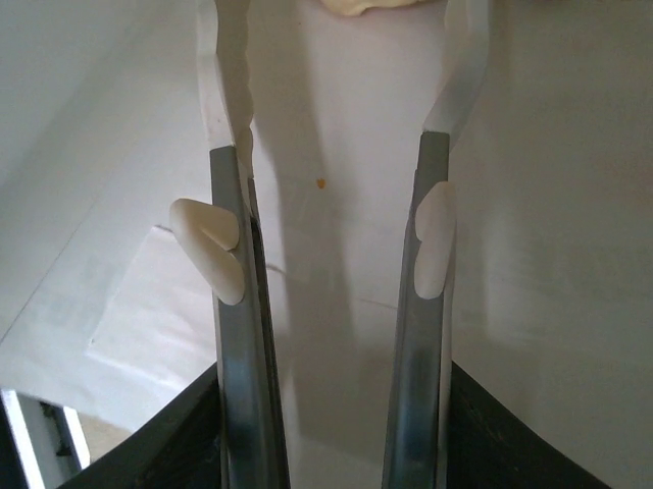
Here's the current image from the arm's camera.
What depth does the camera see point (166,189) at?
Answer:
It's about 18.3 cm away.
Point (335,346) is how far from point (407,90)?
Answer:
The distance is about 11.9 cm.
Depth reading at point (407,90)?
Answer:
Roughly 18.1 cm from the viewpoint.
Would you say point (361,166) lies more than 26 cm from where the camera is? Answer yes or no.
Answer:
no
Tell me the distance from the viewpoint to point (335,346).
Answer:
It's roughly 17.4 cm from the lens.
